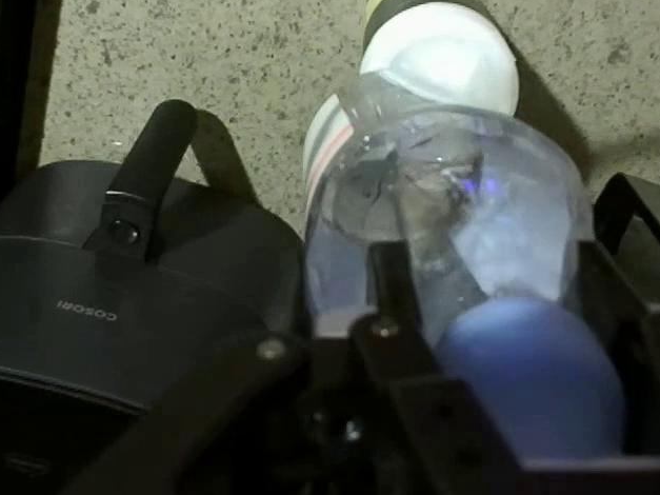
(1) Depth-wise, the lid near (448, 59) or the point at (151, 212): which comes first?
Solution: lid near (448, 59)
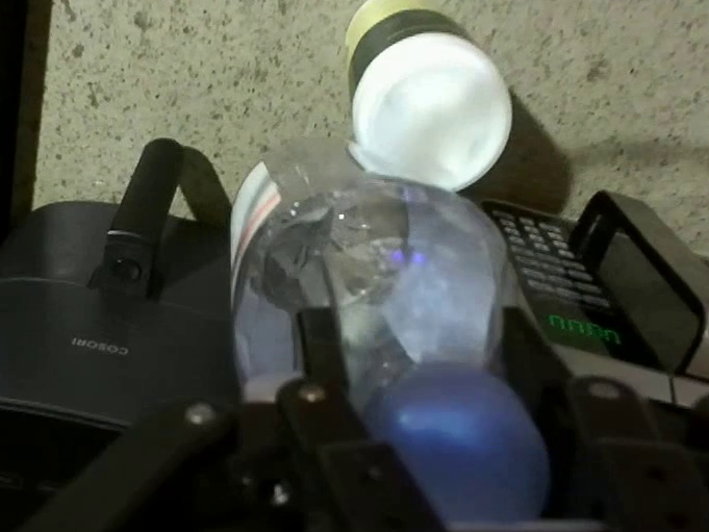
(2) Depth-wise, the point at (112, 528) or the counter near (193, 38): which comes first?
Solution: point at (112, 528)
